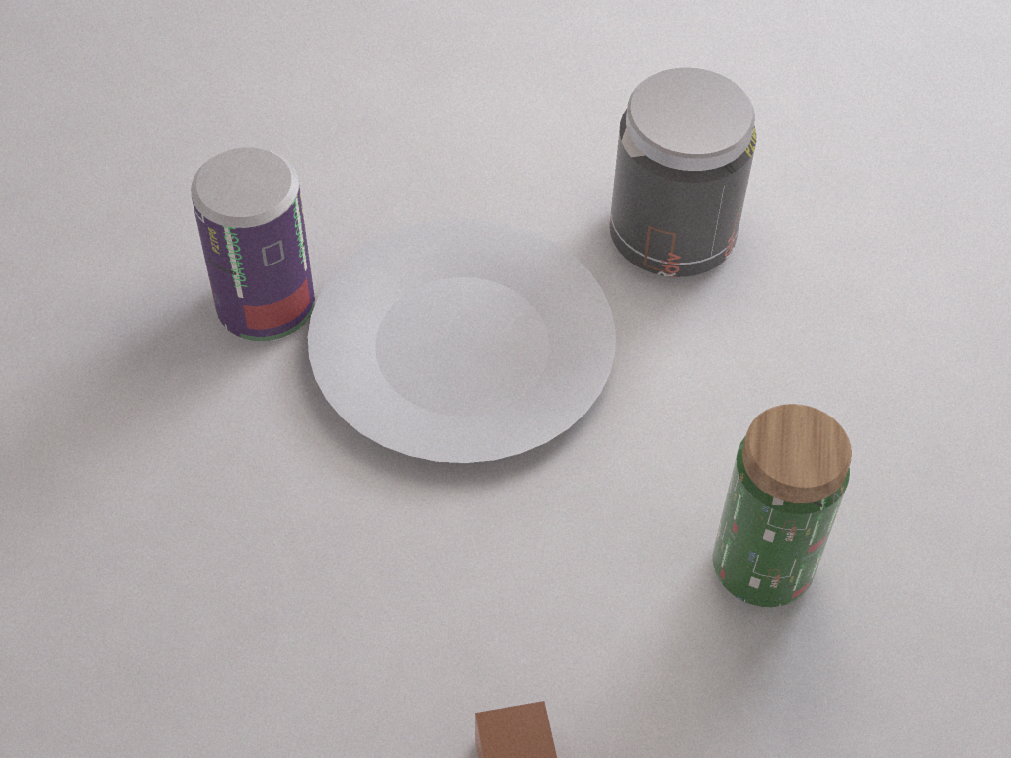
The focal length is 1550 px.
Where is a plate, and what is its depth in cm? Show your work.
Location: (461, 340)
Opposite edges: (308, 340), (614, 340)
Size in the image = 614 - 308 = 306 px
True size ~ 20.0 cm
Distance = focal length * true size / size in the image = 1550 * 20.0 / 306 = 101.3 cm
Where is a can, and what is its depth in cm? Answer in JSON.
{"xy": [254, 243], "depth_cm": 94.4}
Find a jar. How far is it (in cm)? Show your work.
Location: (781, 504)
Opposite edges: (728, 492), (834, 518)
Size in the image = sqrt((834 - 728)**2 + (518 - 492)**2) = 109 px
True size ~ 5.9 cm
Distance = focal length * true size / size in the image = 1550 * 5.9 / 109 = 83.9 cm
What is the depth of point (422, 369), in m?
1.012
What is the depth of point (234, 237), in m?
0.939
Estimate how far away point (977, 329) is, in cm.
104.3
